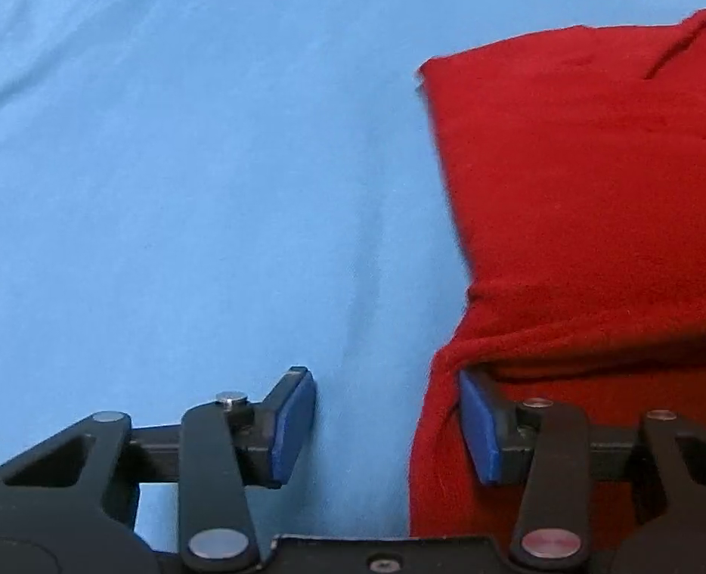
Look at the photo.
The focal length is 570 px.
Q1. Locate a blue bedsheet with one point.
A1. (x=164, y=91)

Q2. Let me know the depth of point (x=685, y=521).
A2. Maybe 0.059 m.

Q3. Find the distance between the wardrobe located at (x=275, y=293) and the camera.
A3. I'd need a view that shows the wardrobe, and this one doesn't.

